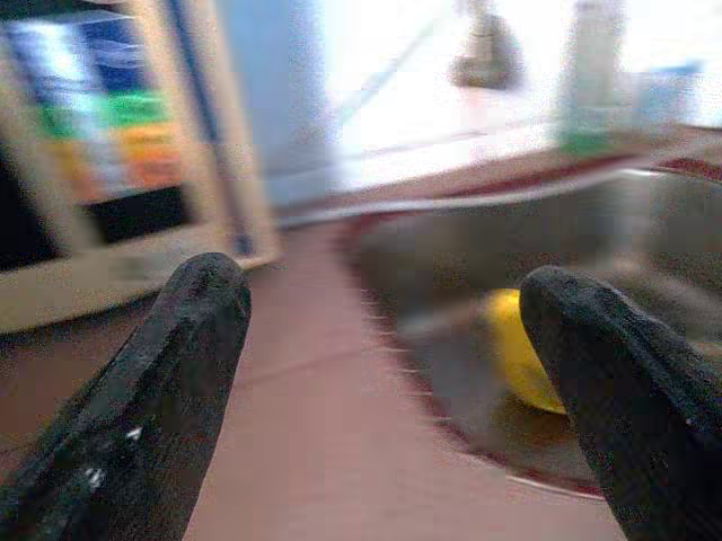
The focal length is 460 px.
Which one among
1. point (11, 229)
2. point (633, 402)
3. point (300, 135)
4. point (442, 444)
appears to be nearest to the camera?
point (633, 402)

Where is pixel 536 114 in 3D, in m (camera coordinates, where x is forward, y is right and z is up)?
(0.573, 0.220, 0.198)

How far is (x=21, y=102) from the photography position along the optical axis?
0.26m

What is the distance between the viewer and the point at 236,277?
9.4 centimetres

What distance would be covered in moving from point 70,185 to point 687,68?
2.100 feet

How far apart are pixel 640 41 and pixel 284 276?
540 millimetres

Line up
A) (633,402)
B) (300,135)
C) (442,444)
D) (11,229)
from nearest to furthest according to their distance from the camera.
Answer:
(633,402)
(442,444)
(11,229)
(300,135)

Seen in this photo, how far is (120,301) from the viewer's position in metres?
0.33

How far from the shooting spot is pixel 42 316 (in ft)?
1.03

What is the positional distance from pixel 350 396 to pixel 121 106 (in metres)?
0.22

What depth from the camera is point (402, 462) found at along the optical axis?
21.2 centimetres

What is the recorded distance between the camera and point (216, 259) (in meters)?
0.10

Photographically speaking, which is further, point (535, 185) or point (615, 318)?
point (535, 185)

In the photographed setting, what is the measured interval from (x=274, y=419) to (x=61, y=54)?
0.24 metres

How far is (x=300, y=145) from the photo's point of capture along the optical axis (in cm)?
49.0

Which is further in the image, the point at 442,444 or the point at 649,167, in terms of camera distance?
the point at 649,167

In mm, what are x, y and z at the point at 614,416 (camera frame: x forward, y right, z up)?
(72, 40, -23)

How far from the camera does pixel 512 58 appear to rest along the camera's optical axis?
1.740 ft

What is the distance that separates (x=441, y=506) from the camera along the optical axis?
7.53 inches

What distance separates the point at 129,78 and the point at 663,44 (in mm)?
588

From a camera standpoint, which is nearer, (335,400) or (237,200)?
(335,400)

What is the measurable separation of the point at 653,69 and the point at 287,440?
0.59 metres

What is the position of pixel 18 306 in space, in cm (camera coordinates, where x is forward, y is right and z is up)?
(30.7, -23.3, -2.4)
